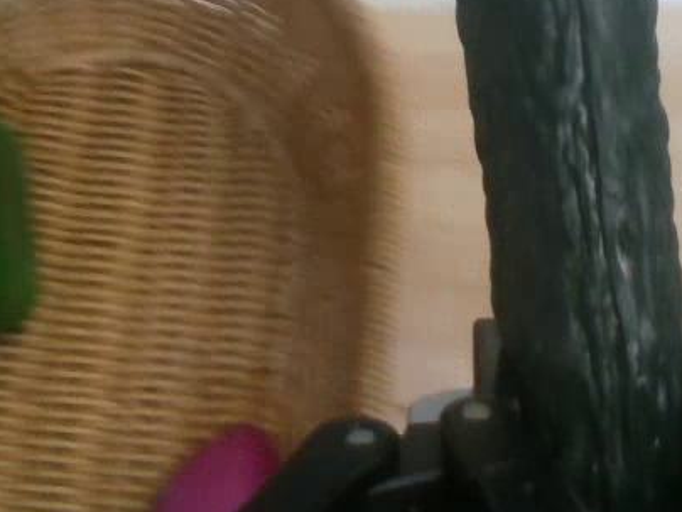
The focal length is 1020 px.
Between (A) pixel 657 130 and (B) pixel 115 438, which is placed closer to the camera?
(A) pixel 657 130

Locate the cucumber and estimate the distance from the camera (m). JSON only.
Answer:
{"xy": [578, 190], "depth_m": 0.140}

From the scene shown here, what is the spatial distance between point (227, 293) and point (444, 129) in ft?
0.338

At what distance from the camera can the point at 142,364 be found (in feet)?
1.230

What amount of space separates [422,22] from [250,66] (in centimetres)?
7.1

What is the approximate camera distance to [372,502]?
12.9 cm

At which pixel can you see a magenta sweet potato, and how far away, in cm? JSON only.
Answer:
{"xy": [198, 502], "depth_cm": 30.8}

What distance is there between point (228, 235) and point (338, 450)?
0.261 m

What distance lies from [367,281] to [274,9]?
0.436 ft

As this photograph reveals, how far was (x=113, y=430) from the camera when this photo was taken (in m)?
0.369

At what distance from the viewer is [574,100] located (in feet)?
0.456

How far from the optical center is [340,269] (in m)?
0.356

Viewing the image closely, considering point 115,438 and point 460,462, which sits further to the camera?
point 115,438

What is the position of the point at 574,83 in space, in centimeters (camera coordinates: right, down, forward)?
(3.2, -2.4, 13.9)

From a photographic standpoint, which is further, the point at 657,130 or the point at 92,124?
the point at 92,124

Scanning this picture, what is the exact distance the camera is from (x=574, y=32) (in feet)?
0.453

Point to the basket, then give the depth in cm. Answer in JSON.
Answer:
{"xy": [183, 305], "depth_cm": 38.1}

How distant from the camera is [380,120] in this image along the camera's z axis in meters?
0.319

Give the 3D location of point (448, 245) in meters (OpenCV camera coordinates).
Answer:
(0.039, -0.004, 0.374)

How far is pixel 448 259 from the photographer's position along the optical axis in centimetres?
37.3
